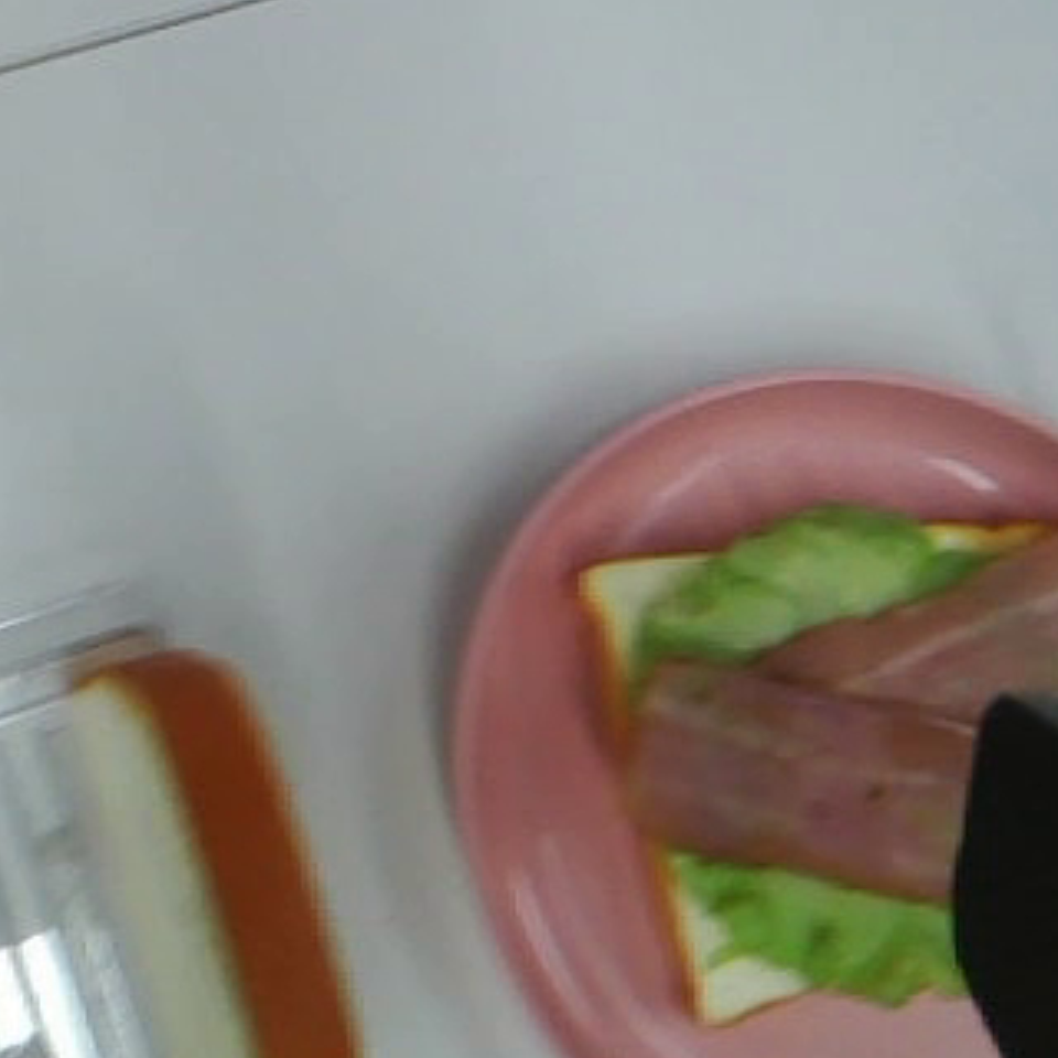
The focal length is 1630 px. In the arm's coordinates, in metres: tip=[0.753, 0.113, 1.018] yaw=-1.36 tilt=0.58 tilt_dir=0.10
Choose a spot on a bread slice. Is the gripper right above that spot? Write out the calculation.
Bread slice: pixel (216, 914)
Going straight down, the gripper lands at: (217, 783)
Gap right in the image ≈ 0.001 m
Gap up in the image ≈ -0.021 m
Image right, in the arm's axes = (cos(yaw), sin(yaw)) = (cos(-1.36), sin(-1.36)) = (0.209, -0.978)
Image up, in the arm's axes = (-sin(yaw), cos(yaw)) = (0.978, 0.209)
Move = gap right × image right + gap up × image up = 0.001 × (0.209, -0.978) + (-0.021) × (0.978, 0.209) = (-0.020, -0.005) m
New position = tip + move = (0.753, 0.113) + (-0.020, -0.005) = (0.733, 0.108) m
Distance to move = √((-0.020)² + (-0.005)²) = 0.021 m
Lined up (within 0.02 m)? 0.021 ≥ 0.02, so no
